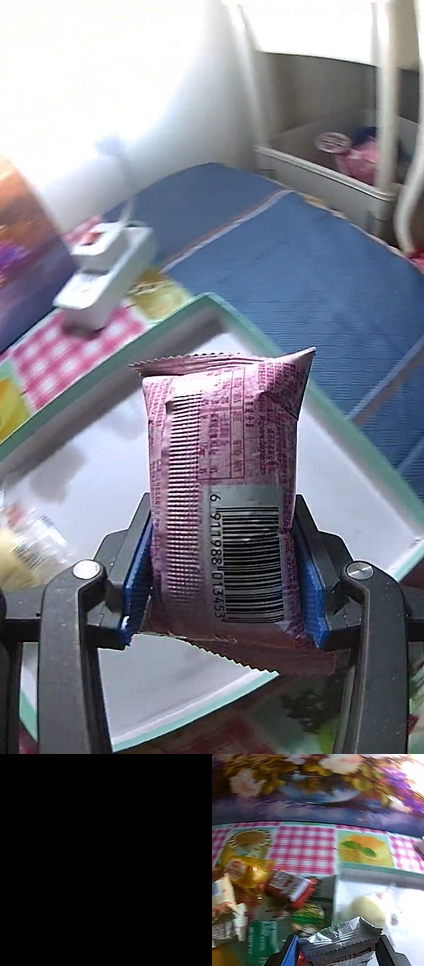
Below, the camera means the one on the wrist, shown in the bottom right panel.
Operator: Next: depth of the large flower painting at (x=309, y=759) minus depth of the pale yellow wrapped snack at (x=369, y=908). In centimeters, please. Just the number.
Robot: 8.6
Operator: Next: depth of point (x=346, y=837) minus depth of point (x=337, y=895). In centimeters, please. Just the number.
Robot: 11.5
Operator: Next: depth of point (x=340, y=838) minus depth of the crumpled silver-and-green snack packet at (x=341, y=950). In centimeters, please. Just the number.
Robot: 25.3
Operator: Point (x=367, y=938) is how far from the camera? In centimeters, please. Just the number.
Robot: 9.8
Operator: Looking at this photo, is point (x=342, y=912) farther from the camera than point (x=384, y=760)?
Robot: no
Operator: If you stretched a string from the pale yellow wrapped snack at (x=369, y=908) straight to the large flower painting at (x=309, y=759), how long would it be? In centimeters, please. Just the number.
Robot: 29.1
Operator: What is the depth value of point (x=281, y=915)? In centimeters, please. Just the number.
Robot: 24.5
